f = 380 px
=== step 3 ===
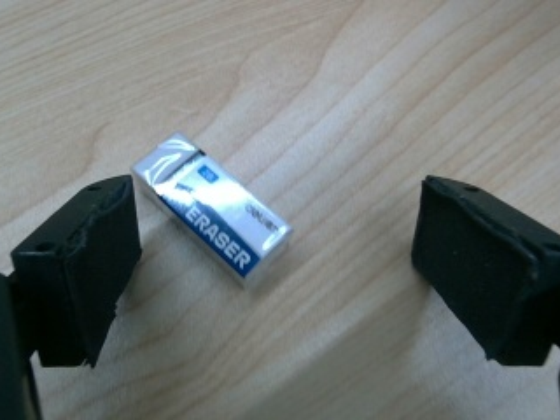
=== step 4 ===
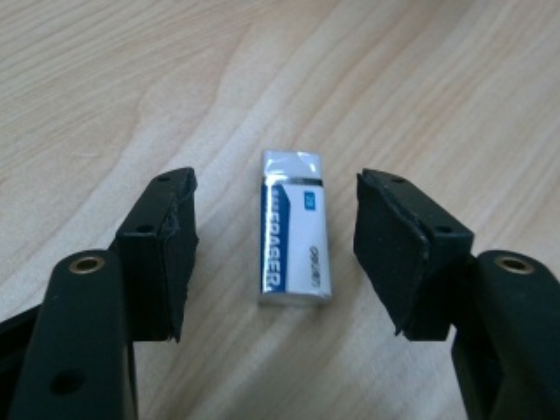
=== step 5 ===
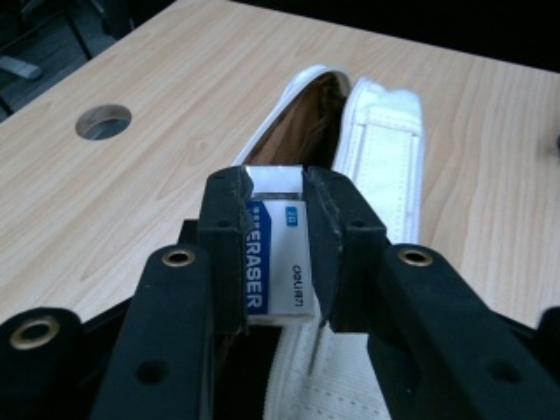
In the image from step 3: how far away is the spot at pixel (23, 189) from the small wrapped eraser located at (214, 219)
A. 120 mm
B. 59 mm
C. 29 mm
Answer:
B
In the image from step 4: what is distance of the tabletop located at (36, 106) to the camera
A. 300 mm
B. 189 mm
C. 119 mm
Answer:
C
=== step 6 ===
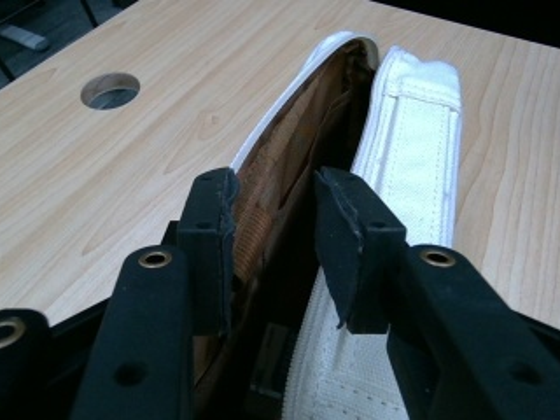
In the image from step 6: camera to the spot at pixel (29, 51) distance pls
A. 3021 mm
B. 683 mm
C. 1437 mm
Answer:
C
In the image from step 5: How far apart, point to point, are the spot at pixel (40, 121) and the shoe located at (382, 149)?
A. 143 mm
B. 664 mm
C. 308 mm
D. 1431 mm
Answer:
C
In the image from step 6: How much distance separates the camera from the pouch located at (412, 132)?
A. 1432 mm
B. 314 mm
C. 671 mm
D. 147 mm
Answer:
D
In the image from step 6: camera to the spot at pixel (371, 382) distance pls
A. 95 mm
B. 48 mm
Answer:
A
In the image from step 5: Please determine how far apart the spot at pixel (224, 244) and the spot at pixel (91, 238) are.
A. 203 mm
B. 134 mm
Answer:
A
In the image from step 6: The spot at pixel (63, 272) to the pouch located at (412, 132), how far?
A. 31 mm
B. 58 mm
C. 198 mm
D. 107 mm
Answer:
C
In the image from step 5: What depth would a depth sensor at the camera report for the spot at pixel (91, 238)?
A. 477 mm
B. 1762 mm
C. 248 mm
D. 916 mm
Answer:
C
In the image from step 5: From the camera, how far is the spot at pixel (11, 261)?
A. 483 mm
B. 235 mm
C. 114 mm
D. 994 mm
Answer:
B
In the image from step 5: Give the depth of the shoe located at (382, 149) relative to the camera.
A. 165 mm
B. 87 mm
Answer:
A
